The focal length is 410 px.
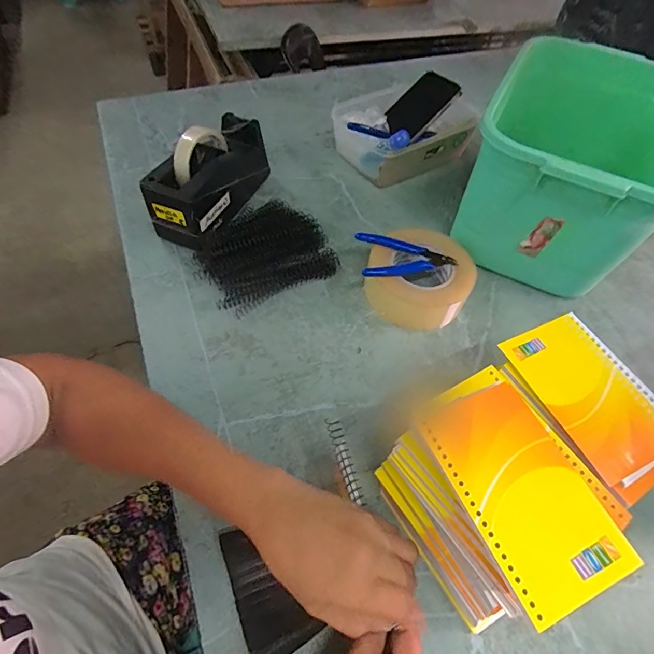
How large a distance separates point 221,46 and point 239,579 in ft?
5.704

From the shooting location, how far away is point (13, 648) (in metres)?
0.230

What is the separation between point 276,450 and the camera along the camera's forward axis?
1.398 feet

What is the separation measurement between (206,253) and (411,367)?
0.306 meters

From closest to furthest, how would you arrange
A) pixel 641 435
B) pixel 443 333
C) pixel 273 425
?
1. pixel 641 435
2. pixel 273 425
3. pixel 443 333

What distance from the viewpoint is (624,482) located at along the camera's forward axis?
0.988 feet

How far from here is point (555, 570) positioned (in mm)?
239

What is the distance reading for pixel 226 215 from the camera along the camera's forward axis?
591 millimetres

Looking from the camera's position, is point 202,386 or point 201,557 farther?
point 202,386

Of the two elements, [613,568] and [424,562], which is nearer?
[613,568]

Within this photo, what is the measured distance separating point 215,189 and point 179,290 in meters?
0.145

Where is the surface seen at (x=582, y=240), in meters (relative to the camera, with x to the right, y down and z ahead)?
(0.305, -0.103, 0.492)

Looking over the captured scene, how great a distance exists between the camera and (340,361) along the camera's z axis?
487 mm

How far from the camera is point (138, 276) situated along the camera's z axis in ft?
1.833

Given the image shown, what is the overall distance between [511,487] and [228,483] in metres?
0.189

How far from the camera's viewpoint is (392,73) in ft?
3.276

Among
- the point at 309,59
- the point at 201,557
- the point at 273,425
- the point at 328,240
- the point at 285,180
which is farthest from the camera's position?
the point at 309,59

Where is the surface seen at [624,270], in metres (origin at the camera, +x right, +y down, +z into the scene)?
(0.444, -0.084, 0.615)

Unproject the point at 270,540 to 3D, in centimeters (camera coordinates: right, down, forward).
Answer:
(-3.7, 13.8, 26.6)

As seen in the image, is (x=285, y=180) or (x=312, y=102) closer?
(x=285, y=180)

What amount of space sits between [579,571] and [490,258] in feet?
1.344

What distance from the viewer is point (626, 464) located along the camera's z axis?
30.9 cm

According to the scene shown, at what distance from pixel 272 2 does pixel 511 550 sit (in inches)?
76.77
